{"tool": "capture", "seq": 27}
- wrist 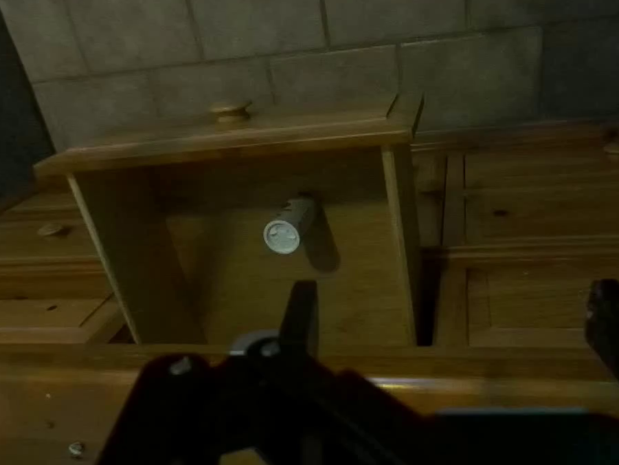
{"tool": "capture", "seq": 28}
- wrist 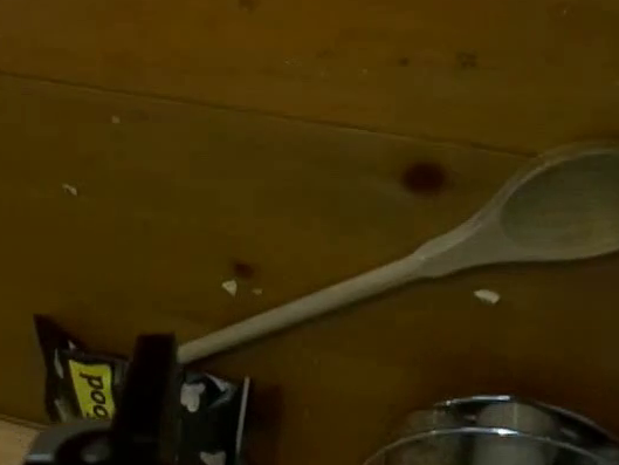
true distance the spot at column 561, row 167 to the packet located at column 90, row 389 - 31.1 cm.
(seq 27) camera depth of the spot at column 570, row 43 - 97.7 cm.
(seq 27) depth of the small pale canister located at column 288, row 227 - 53.9 cm.
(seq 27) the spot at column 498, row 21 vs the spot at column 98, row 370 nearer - The spot at column 98, row 370.
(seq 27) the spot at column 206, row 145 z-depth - 49.6 cm.
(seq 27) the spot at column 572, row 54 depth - 98.4 cm.
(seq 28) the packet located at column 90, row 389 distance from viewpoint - 52.0 cm.
